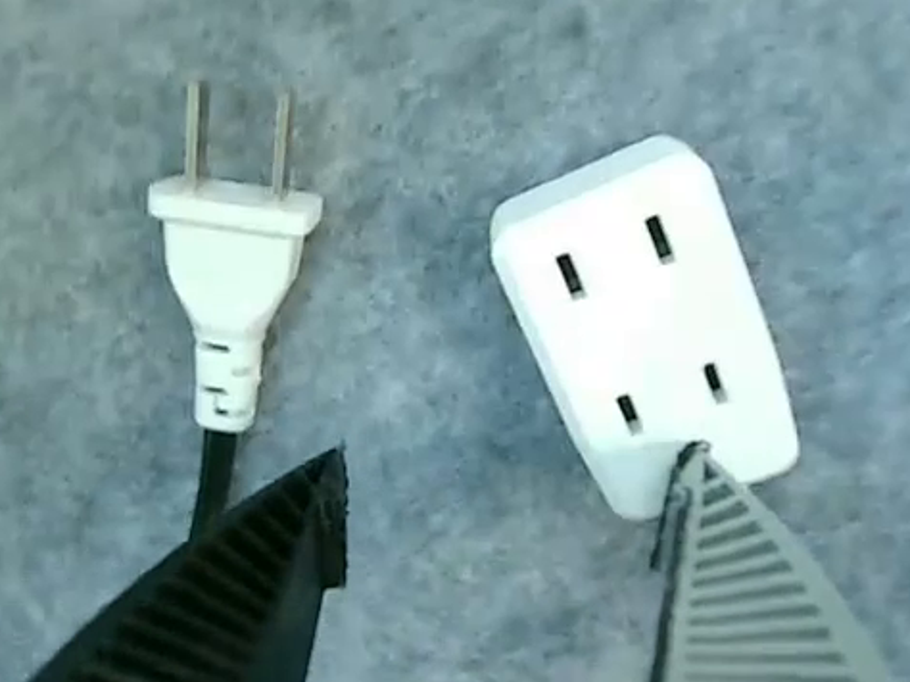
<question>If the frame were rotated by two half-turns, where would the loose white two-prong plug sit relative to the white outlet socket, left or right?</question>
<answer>left</answer>
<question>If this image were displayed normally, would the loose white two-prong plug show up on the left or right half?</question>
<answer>left</answer>
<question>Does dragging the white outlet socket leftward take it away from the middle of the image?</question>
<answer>no</answer>
